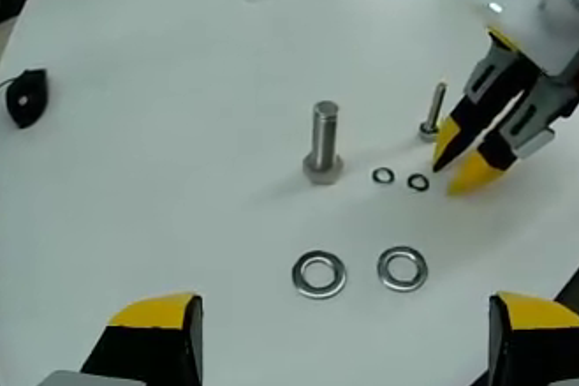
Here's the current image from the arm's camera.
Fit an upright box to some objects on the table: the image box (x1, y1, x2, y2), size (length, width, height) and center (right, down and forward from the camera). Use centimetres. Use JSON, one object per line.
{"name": "large metal bolt", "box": [303, 100, 343, 185], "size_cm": [2.9, 1.9, 6.7], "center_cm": [2.7, -3.4, 28.3]}

